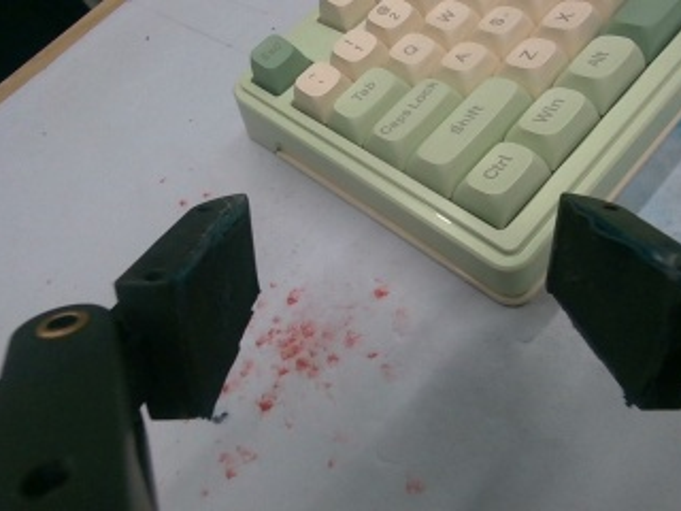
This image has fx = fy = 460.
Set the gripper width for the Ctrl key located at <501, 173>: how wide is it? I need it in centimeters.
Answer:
2.3 centimeters, roughly.
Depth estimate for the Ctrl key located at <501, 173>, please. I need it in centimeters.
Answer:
Looks like 12.4 centimeters.
